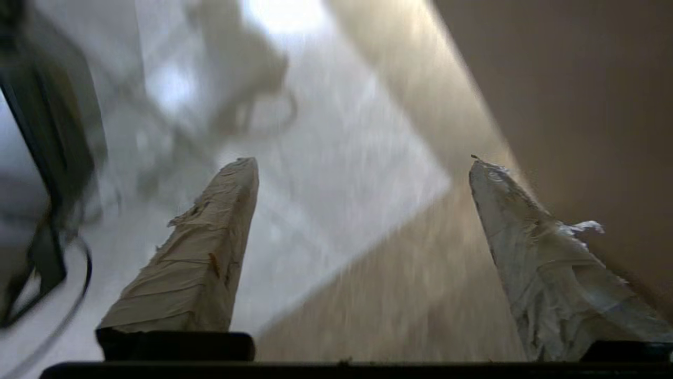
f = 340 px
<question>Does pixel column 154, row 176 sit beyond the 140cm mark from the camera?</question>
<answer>nope</answer>
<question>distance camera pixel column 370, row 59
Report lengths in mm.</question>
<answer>approximately 576mm</answer>
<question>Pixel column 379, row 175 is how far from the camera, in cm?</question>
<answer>approximately 69.1cm</answer>
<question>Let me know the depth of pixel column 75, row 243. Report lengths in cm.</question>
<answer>approximately 67.1cm</answer>
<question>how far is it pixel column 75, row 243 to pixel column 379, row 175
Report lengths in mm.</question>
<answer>approximately 622mm</answer>
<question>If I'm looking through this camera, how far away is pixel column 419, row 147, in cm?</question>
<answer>approximately 67.8cm</answer>
